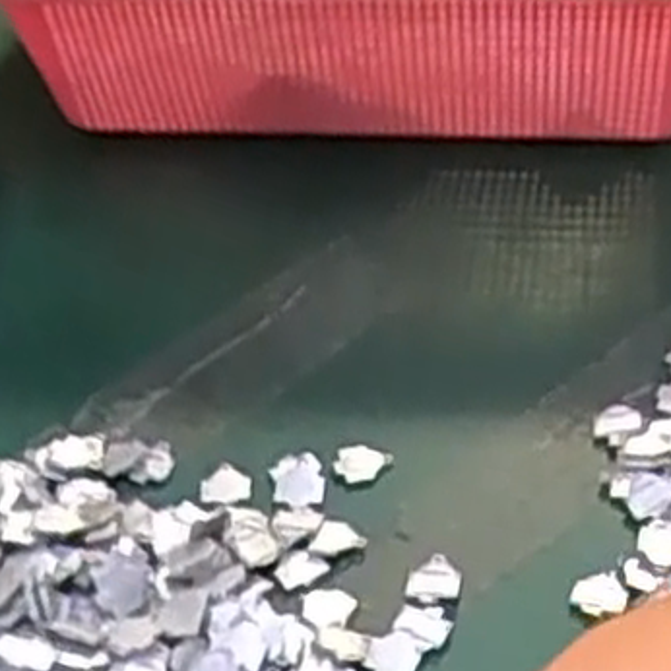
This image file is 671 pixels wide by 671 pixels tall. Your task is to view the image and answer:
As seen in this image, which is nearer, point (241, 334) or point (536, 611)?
point (536, 611)

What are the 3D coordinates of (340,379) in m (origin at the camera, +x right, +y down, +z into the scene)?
(0.002, 0.014, 0.434)

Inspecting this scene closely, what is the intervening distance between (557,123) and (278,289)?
12.9 cm

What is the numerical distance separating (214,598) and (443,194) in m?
0.212

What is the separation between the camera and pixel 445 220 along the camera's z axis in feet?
1.654

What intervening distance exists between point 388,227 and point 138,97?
11.0cm

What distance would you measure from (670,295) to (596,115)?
88mm

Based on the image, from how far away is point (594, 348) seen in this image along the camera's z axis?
17.31 inches

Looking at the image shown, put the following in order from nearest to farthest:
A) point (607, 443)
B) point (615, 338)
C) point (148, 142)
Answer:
point (607, 443) → point (615, 338) → point (148, 142)

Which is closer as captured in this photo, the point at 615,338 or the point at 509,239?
the point at 615,338

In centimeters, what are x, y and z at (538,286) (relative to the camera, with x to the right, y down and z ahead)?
(7.0, -1.7, 47.2)

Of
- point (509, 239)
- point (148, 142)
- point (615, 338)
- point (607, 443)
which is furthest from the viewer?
point (148, 142)

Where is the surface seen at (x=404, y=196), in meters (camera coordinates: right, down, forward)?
(0.026, -0.051, 0.514)

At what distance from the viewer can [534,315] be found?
18.13 inches

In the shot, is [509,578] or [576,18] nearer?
[509,578]

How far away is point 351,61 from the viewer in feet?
1.631

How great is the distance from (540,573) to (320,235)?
170 mm

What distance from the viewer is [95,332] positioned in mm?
472

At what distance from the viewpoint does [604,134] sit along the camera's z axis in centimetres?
51.9

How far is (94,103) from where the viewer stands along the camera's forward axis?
1.753 ft

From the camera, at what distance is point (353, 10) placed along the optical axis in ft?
1.550

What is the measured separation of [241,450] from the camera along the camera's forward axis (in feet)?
1.351

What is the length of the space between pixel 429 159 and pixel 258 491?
0.587 ft
